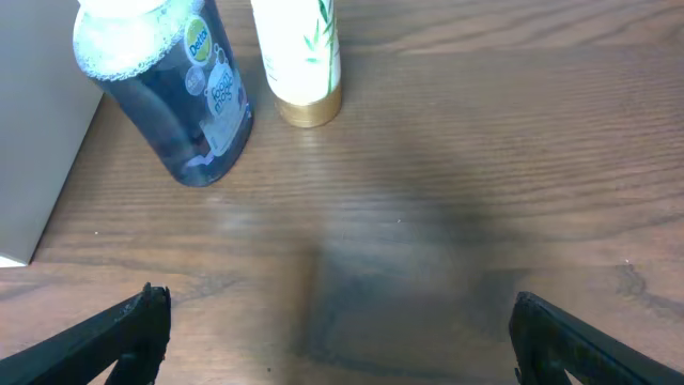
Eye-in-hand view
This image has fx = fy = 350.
> how far is the bottle at (153, 52) off the gripper centerline, left or right? Use cm. Number only. Count right as positive.
-8.2
> How far ahead along the tool axis is the bottle at (153, 52) from the TCP? Use cm. Number only.
9.0
> In the camera's picture, would you move the gripper up or down to point at the bottle at (153, 52)?
up
